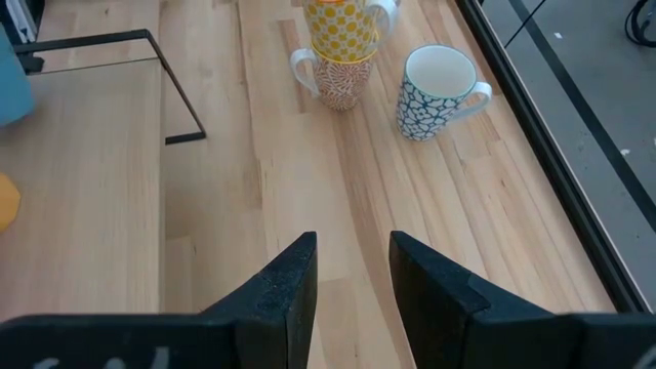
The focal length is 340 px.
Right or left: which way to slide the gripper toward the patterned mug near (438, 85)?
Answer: right
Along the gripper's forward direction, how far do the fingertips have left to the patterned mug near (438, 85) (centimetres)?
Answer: approximately 33.7 centimetres
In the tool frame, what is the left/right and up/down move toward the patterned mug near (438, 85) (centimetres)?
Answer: 12.7 centimetres right, 3.0 centimetres up
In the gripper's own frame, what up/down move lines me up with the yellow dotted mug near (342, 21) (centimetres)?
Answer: 9.7 centimetres up
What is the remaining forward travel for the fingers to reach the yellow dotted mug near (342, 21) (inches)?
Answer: approximately 11.6 inches
